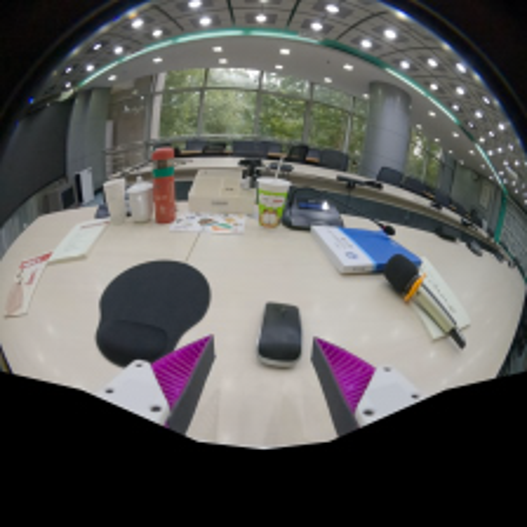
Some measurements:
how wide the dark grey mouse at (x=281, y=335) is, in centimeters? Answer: About 4.9cm
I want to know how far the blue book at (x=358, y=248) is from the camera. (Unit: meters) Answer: About 0.488m
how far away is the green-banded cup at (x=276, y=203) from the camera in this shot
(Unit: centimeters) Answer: About 52.2cm
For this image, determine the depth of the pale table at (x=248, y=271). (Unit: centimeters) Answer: About 40.4cm
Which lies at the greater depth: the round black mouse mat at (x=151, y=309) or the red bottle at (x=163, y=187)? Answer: The red bottle
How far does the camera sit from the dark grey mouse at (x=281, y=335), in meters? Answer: About 0.251m
